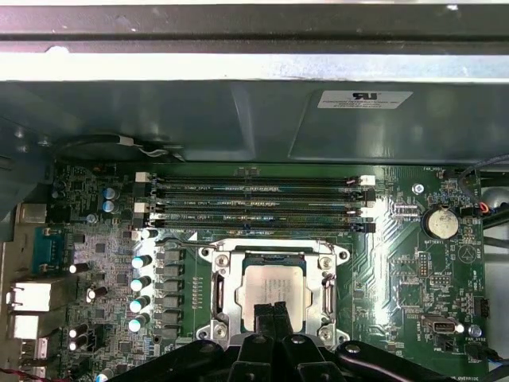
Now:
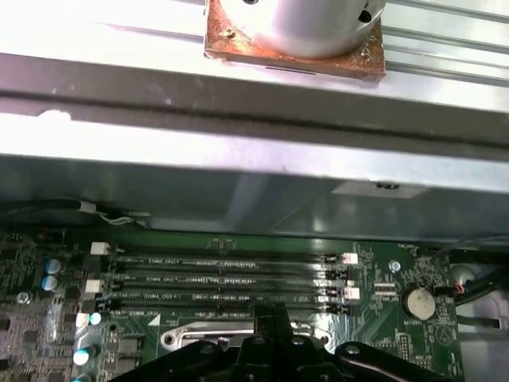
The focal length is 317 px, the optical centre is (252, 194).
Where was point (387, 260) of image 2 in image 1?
[411, 183]
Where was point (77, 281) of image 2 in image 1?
[129, 205]
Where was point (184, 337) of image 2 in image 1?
[217, 251]
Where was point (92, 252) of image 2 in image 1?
[136, 180]
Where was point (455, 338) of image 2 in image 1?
[479, 257]
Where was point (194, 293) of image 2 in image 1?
[224, 214]
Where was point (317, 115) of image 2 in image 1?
[252, 27]
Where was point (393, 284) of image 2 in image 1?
[415, 206]
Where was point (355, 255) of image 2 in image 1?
[372, 176]
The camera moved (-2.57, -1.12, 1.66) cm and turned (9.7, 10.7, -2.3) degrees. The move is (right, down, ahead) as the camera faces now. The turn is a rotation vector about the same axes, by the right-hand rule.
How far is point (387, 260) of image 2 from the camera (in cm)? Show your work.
In image 1: (411, 183)
Lens distortion: small
Corrected for the turn = (411, 183) rotated by (-9.7, -10.7, 2.3) degrees = (343, 241)
Disparity in x = 343 − 387 = -44 px
Pixels from centre = 343 − 252 = 91 px
Depth = (focal length × move right − pixels from centre × move ahead) ÷ disparity = (317 × (-2.57) − 91 × 1.66) ÷ (-44) = (-814.69 − 151.06) ÷ (-44) = -965.75 ÷ (-44) = 21.9 cm
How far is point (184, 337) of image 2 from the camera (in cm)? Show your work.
In image 1: (217, 251)
Lens distortion: small
Corrected for the turn = (217, 251) rotated by (-9.7, -10.7, 2.3) degrees = (148, 310)
Disparity in x = 148 − 184 = -36 px
Pixels from centre = 148 − 252 = -104 px
Depth = (focal length × move right − pixels from centre × move ahead) ÷ disparity = (317 × (-2.57) − (-104) × 1.66) ÷ (-36) = (-814.69 − (-172.64)) ÷ (-36) = -642.05 ÷ (-36) = 17.8 cm
